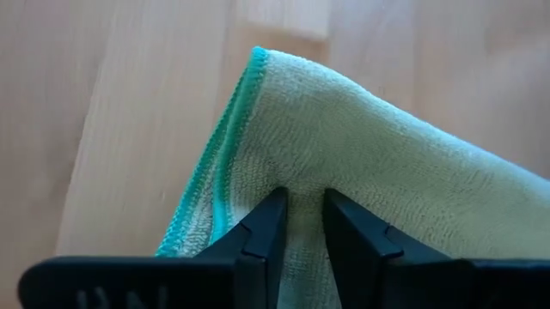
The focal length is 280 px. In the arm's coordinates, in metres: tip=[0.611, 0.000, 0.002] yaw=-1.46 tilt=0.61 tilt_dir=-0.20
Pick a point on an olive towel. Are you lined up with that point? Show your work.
Olive towel: at (377, 172)
Where the gripper would land if lowered straight down: (303, 205)
Error right in the image: about 0.027 m
Error up in the image: about 0.012 m
Image right, in the arm's axes = (cos(yaw), sin(yaw)) = (cos(-1.46), sin(-1.46)) = (0.111, -0.994)
Image up, in the arm's axes = (-sin(yaw), cos(yaw)) = (0.994, 0.111)
Move = error right * image right + error up * image up = 0.027 * (0.111, -0.994) + 0.012 * (0.994, 0.111) = (0.015, -0.026) m
Goal = tip + move = (0.611, 0.000) + (0.015, -0.026) = (0.626, -0.026) m
Distance to move = sqrt(0.015^2 + (-0.026)^2) = 0.030 m
Lined up (within 0.02 m)? 0.030 >= 0.02, so no
